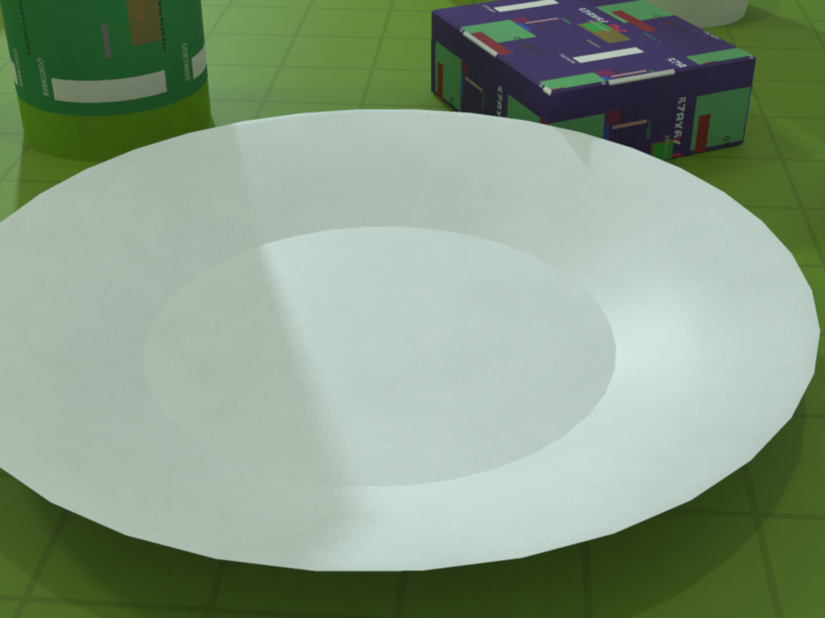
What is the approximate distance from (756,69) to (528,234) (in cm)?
16.6

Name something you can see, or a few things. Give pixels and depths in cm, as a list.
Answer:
- plate [390, 339]: 28.5 cm

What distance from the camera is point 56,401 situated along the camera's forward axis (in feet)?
0.82

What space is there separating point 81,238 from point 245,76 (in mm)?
151

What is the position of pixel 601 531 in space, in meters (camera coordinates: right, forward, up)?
(0.031, 0.204, -0.037)

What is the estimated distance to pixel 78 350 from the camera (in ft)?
0.89

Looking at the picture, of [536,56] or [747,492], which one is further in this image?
[536,56]

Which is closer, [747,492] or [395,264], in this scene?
[747,492]

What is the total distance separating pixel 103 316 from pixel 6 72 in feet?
0.63

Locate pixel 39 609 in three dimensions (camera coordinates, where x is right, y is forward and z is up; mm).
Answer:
(-66, 218, -53)

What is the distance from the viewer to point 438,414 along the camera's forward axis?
10.23 inches

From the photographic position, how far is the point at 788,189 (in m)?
0.36

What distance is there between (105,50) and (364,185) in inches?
3.48

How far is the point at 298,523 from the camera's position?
216 millimetres

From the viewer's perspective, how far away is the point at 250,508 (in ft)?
0.73

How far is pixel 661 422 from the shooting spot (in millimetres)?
245

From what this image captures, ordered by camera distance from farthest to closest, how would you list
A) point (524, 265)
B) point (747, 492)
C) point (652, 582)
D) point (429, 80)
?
point (429, 80)
point (524, 265)
point (747, 492)
point (652, 582)

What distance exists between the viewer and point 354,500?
0.759ft
